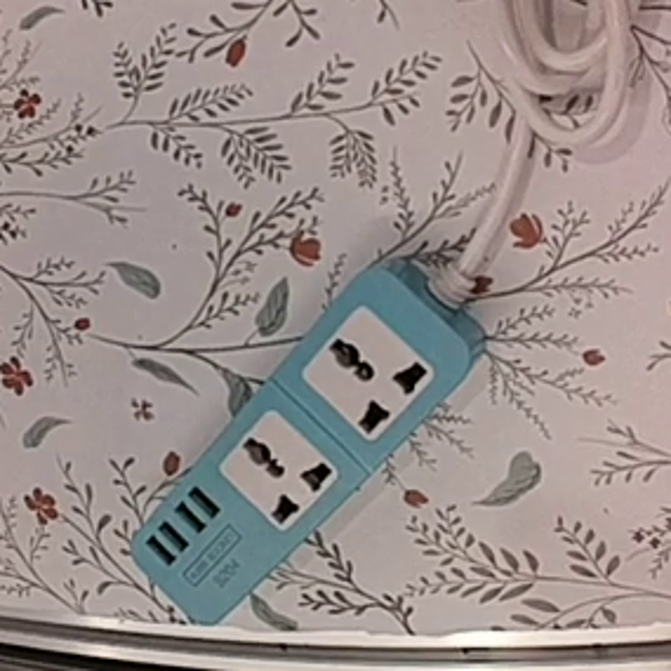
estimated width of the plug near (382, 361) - 0.049 meters
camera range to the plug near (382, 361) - 0.262 meters
